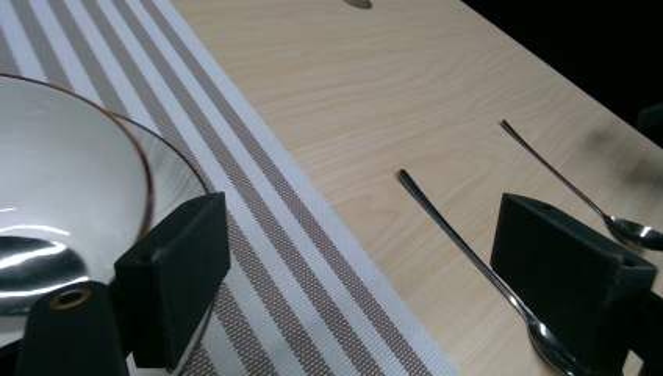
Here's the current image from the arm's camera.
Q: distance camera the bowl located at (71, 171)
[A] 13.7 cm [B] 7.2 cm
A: [A]
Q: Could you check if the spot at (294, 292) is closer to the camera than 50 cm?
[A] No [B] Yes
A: [B]
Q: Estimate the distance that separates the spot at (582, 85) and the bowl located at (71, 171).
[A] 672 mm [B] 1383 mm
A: [A]
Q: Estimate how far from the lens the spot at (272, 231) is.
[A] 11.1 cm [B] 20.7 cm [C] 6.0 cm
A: [B]
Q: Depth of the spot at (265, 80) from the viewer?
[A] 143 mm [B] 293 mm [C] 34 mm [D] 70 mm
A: [B]
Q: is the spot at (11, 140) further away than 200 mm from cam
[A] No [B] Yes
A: [A]
